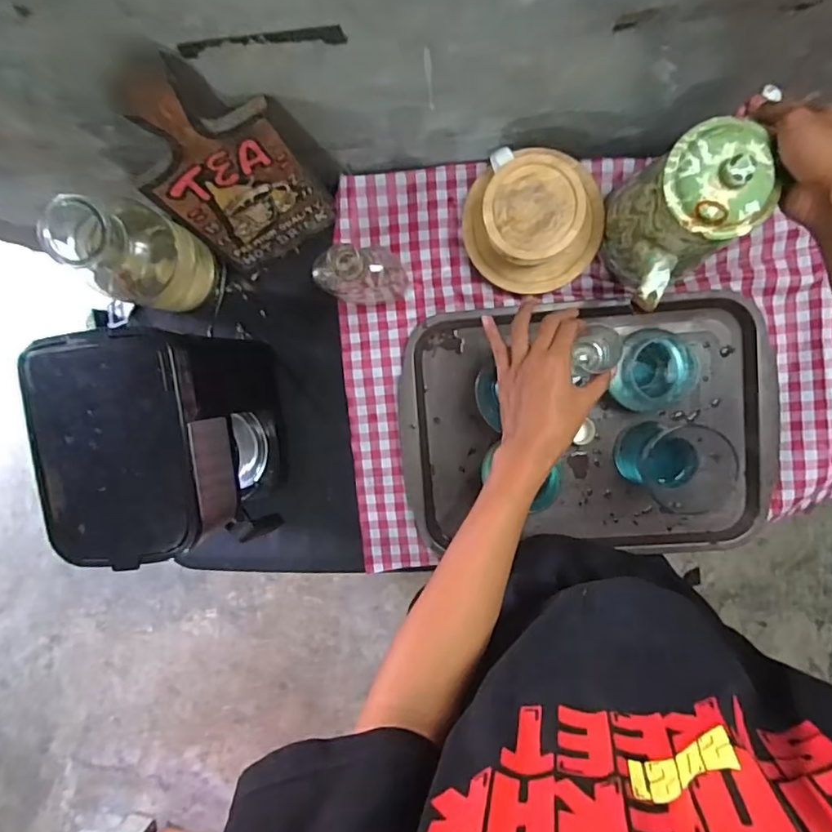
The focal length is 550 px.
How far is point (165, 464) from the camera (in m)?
0.510
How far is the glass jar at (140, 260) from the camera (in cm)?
60.0
